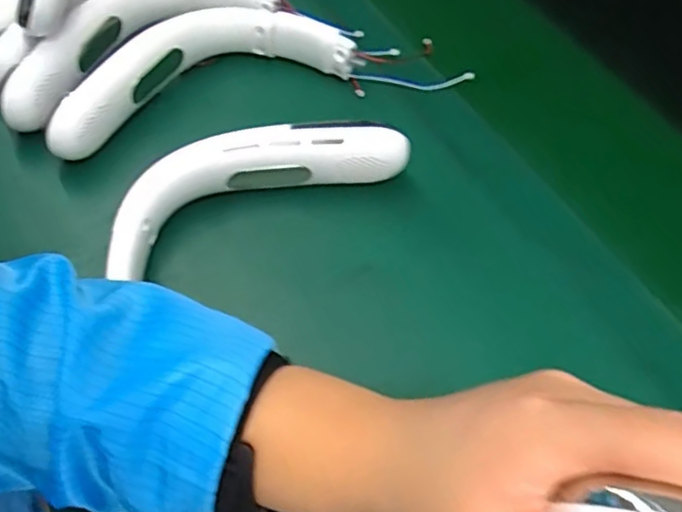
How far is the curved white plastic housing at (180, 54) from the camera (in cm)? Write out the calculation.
Edges: (46, 138), (357, 45)
Actual size ≈ 25.5 cm
Size in pixels = √((357 - 46)² + (138 - 45)²) = 325 px
Focal length ≈ 610 px
Depth = focal length × actual size / size in pixels = 610 × 25.5 / 325 = 47.9 cm
